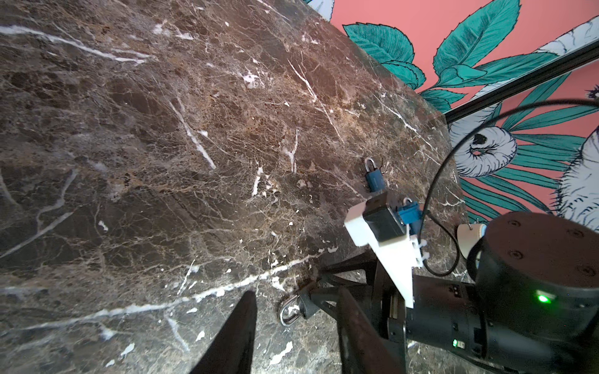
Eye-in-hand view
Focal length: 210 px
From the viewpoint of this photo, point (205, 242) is 22.0 cm away.
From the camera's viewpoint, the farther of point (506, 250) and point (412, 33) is point (412, 33).
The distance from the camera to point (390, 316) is 18.2 cm.
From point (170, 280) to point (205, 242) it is 4.2 cm.
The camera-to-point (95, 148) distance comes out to 19.0 cm.
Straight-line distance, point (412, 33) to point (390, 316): 62.0 cm.
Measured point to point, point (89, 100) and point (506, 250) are 35.9 cm apart.
